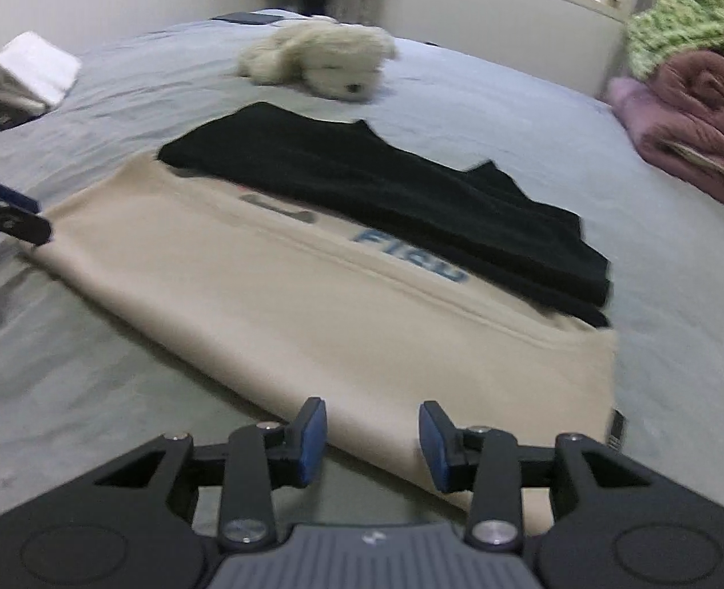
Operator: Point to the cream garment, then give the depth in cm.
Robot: [310, 327], 21.8 cm
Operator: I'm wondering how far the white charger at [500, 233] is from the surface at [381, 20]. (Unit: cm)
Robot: I can't spot any white charger.
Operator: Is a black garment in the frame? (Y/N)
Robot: Y
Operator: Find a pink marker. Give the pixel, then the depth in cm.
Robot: I can't spot any pink marker.
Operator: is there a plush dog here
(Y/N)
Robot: Y
